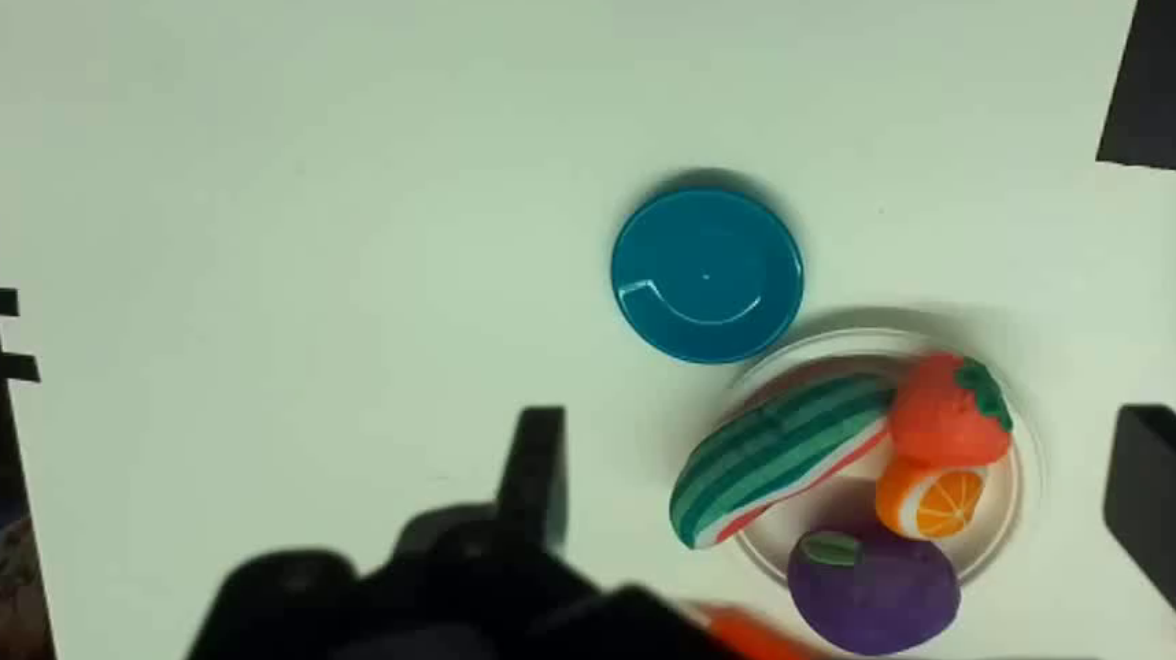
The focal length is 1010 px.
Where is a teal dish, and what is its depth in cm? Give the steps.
Location: (707, 277)
Endpoints: (610, 275), (803, 275)
Apparent size = 803 - 610 = 193 px
Actual size ≈ 10.1 cm
Depth = focal length × actual size / apparent size = 1010 × 10.1 / 193 = 52.9 cm
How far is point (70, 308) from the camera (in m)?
0.600
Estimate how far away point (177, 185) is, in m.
0.558
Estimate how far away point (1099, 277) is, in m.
0.500
